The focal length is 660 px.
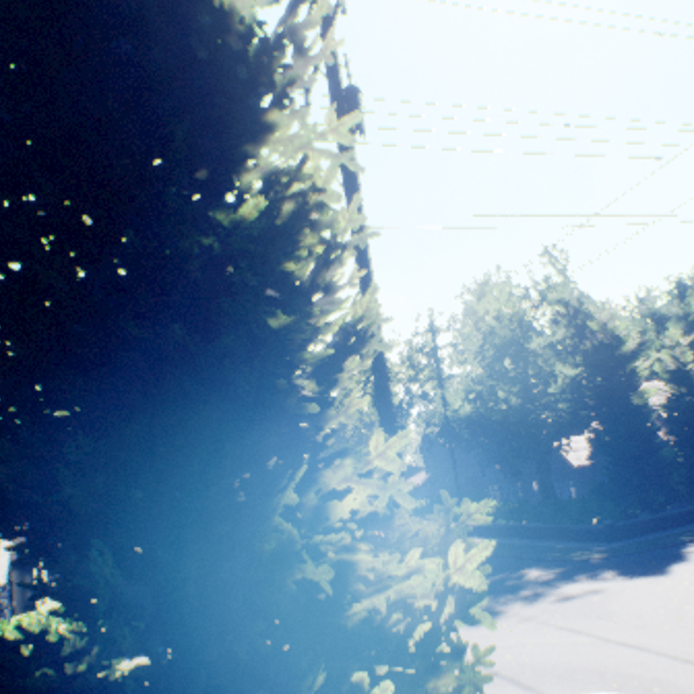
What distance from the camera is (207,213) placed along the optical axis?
671 centimetres

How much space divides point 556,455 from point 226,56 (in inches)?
1710

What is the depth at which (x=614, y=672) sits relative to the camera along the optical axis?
35.7 ft

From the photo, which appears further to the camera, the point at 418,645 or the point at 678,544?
the point at 678,544

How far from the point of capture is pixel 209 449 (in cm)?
507

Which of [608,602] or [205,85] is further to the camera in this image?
[608,602]

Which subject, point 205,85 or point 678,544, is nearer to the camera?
point 205,85

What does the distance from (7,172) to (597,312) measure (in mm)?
28702

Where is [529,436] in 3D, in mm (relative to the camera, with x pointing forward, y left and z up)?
(31564, -9135, -4536)

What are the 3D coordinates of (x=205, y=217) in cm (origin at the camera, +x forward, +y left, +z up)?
(671, 129, 118)

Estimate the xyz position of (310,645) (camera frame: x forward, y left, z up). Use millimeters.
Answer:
(4870, 259, -2266)

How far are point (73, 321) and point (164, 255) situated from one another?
3.14 feet

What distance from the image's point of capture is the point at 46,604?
1731 inches

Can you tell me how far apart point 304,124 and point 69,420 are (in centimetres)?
345

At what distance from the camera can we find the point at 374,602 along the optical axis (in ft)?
17.2

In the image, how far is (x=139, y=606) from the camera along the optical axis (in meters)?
4.15

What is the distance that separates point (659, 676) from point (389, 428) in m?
6.69

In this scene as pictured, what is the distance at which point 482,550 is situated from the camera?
494cm

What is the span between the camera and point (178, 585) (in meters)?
4.68

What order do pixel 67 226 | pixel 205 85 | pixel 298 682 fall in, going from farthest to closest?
pixel 205 85
pixel 67 226
pixel 298 682

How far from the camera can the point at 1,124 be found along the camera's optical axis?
18.9 ft

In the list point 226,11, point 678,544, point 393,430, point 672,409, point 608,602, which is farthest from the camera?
point 672,409

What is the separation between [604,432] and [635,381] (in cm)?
273
